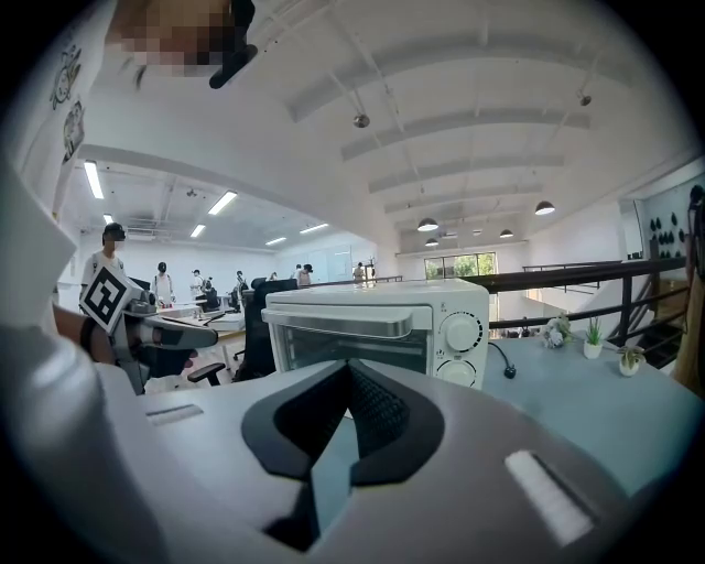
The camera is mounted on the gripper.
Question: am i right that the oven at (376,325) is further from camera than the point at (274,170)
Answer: No

